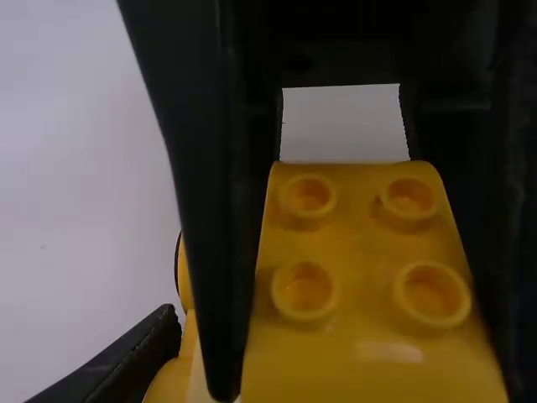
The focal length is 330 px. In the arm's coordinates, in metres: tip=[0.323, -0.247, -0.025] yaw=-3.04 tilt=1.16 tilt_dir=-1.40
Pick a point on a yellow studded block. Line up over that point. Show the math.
Yellow studded block: at (360, 336)
Going straight down, the gripper lands at: (277, 323)
Gap right in the picture ≈ 0.019 m
Gap up in the picture ≈ -0.019 m
Picture right, in the arm's axes = (cos(yaw), sin(yaw)) = (cos(-3.04), sin(-3.04)) = (-0.995, -0.101)
Picture up, in the arm's axes = (-sin(yaw), cos(yaw)) = (0.101, -0.995)
Move = gap right × picture right + gap up × picture up = 0.019 × (-0.995, -0.101) + (-0.019) × (0.101, -0.995) = (-0.021, 0.017) m
Target = tip + move = (0.323, -0.247) + (-0.021, 0.017) = (0.302, -0.230) m
Length of the move = √((-0.021)² + 0.017²) = 0.027 m
Lined up already (within 0.02 m)? 0.027 ≥ 0.02, so no
